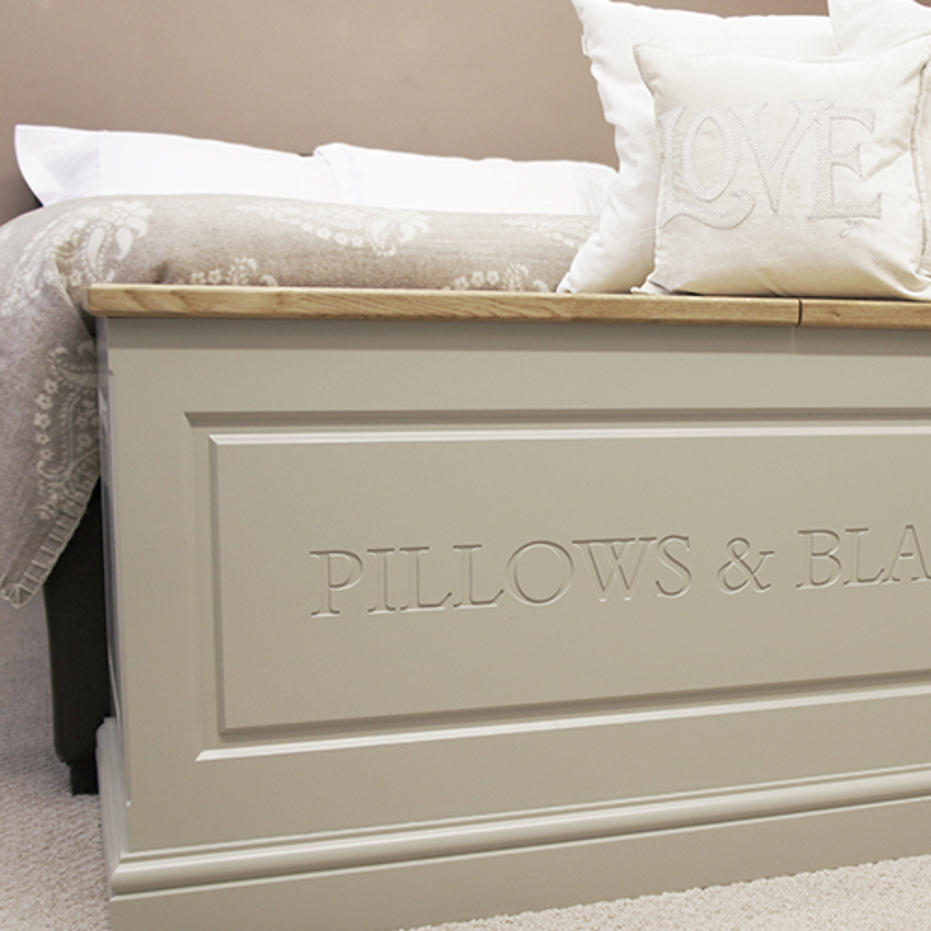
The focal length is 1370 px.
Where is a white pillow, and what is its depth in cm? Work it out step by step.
Pixel: (161, 164)
Edge pixels: (19, 157), (332, 175)
Size in the image = √((332 − 19)² + (175 − 157)²) = 314 px
True size ≈ 68.0 cm
Distance = focal length × true size / size in the image = 1370 × 68.0 / 314 = 296.7 cm
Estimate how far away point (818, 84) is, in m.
1.78
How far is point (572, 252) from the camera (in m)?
1.87
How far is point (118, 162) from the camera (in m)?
2.86
